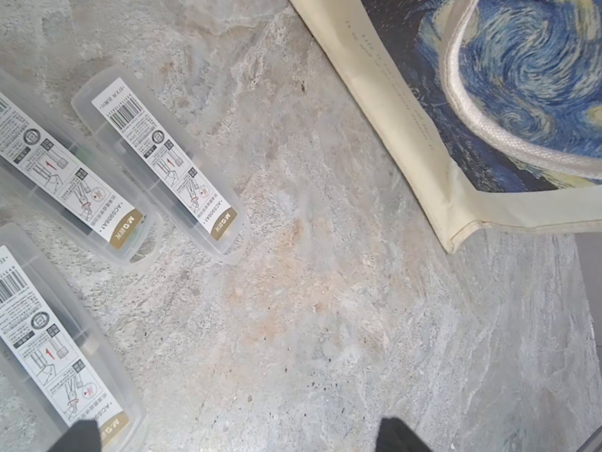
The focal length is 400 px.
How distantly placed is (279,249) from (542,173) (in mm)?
203

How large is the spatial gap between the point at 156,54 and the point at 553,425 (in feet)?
1.969

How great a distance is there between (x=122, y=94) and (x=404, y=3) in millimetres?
200

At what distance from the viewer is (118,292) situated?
0.746 feet

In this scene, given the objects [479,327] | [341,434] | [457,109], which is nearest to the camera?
[457,109]

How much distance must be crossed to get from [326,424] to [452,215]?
22.9cm

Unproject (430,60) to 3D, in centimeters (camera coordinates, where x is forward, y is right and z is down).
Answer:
(30.0, 9.1, -11.2)

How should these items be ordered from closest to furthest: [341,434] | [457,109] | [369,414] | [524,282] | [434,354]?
[457,109] < [341,434] < [369,414] < [434,354] < [524,282]

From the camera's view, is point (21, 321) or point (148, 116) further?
point (148, 116)

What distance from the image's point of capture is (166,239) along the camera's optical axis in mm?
248

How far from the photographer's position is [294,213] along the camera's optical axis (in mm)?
318

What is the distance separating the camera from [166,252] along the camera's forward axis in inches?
9.75

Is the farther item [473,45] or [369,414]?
[369,414]

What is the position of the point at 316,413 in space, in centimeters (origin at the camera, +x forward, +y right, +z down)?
(31.4, 0.9, 13.2)

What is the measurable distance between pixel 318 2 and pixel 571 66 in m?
0.182

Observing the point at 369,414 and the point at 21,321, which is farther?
the point at 369,414

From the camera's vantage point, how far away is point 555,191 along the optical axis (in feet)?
1.105

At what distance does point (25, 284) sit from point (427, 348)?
13.68 inches

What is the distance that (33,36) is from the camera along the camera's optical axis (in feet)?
0.673

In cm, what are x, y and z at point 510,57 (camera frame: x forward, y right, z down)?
(26.3, 12.6, -9.8)

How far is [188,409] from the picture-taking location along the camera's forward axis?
249mm

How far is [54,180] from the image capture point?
0.193 meters

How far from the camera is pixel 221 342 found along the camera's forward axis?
0.268 m
